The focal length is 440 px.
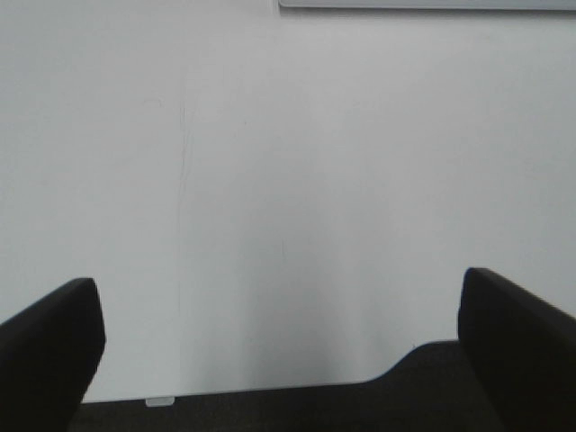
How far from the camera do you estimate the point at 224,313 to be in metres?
0.34

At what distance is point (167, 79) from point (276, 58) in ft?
0.35

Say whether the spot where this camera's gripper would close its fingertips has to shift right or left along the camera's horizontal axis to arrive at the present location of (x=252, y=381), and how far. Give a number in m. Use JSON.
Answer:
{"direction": "left", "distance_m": 0.024}

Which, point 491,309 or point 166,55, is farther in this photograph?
point 166,55

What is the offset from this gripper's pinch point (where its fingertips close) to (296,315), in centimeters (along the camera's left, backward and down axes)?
(-0.8, -21.6, 5.8)

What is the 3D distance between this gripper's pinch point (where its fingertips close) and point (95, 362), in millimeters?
51

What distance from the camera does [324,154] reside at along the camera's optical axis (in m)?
0.40

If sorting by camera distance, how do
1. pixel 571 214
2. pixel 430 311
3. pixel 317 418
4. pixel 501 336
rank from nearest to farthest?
pixel 501 336, pixel 317 418, pixel 430 311, pixel 571 214

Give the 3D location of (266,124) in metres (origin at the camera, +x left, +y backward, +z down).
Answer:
(0.018, -0.409, -0.066)

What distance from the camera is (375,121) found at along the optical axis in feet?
1.36

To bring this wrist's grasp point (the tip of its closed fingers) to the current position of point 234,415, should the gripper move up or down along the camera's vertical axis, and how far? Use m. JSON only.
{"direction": "down", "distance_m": 0.118}

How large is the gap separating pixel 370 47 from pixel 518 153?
0.573 ft

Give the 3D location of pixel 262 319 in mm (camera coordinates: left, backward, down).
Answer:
(18, -335, 92)

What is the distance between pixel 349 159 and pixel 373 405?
19.7 centimetres

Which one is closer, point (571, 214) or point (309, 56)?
point (571, 214)

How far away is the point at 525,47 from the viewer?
461mm

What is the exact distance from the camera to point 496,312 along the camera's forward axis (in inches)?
4.10

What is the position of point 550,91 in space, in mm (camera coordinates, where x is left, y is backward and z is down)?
(-258, -438, -103)

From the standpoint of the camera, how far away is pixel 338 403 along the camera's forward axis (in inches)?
12.26

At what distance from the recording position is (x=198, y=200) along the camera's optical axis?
37.4 cm

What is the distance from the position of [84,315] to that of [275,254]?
250 mm

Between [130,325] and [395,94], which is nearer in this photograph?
[130,325]

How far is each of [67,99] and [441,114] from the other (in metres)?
0.35

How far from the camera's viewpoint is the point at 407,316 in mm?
340

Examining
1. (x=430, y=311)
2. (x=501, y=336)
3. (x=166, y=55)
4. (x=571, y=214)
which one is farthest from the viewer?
(x=166, y=55)

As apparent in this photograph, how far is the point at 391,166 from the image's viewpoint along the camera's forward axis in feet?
1.30

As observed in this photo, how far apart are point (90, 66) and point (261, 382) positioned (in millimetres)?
326
